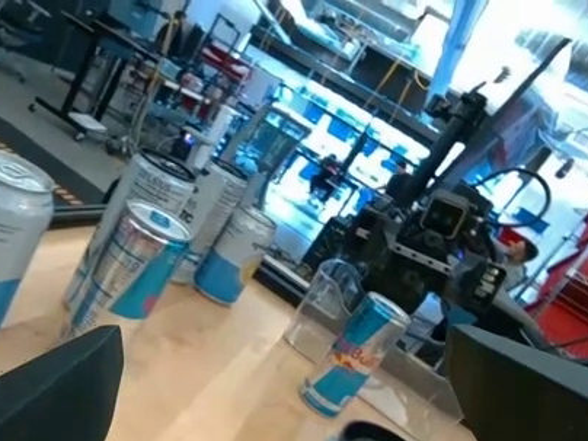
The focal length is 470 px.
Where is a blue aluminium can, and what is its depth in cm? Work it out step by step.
Pixel: (379, 320)
Endpoints: (316, 409), (392, 303)
Size in pixels = √((392 - 316)² + (409 - 303)²) = 130 px
True size ≈ 14.1 cm
Depth = focal length · true size / size in pixels = 470 · 14.1 / 130 = 51.0 cm
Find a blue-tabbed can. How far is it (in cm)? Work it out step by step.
Pixel: (230, 262)
Endpoints: (209, 297), (263, 213)
Size in pixels = √((263 - 209)² + (297 - 213)²) = 100 px
True size ≈ 12.9 cm
Depth = focal length · true size / size in pixels = 470 · 12.9 / 100 = 60.6 cm
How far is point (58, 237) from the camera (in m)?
0.532
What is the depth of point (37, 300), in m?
0.409
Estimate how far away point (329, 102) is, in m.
4.865
